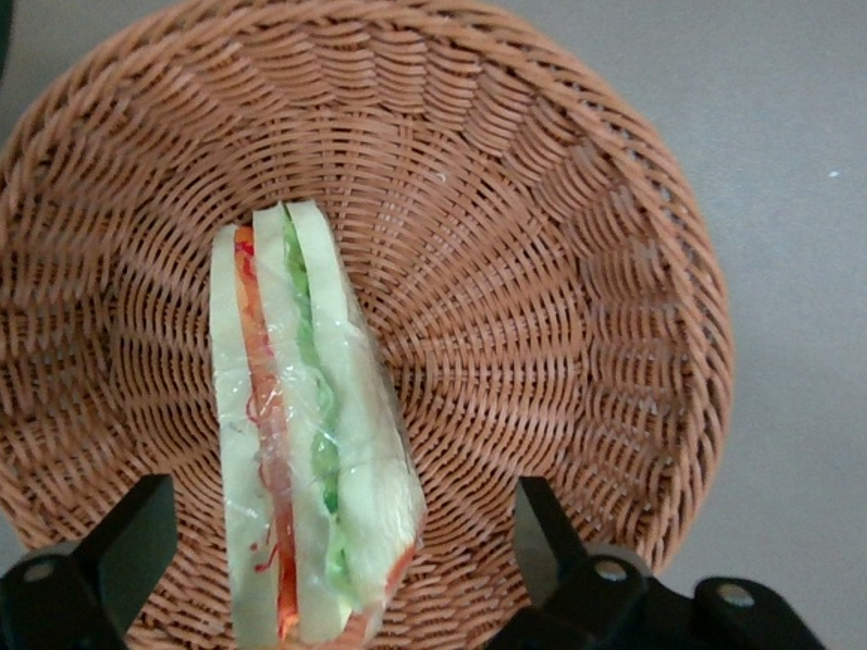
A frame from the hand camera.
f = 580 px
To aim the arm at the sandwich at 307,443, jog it 13 millimetres to the left and 8 millimetres up.
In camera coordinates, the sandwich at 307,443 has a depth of 173 millimetres.
